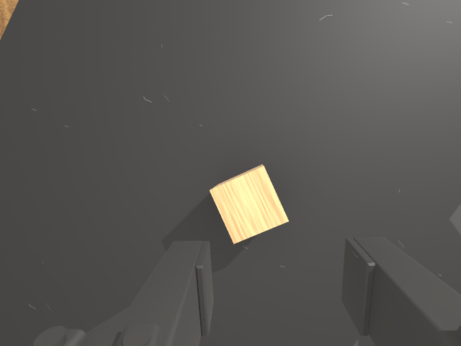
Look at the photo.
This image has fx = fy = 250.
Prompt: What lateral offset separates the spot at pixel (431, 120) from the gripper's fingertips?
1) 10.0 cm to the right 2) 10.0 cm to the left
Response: 1

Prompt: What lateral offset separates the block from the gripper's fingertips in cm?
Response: 0.7 cm to the left.

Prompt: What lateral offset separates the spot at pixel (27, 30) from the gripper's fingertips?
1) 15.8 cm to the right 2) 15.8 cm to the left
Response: 2

